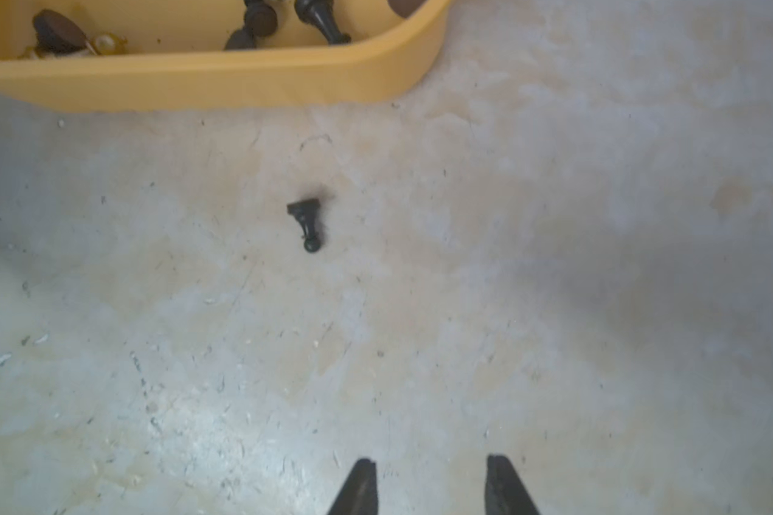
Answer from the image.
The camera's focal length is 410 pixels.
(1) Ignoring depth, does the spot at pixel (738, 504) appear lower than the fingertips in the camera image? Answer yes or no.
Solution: yes
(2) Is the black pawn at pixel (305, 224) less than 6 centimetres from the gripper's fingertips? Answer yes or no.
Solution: no
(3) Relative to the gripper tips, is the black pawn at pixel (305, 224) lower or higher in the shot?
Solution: higher
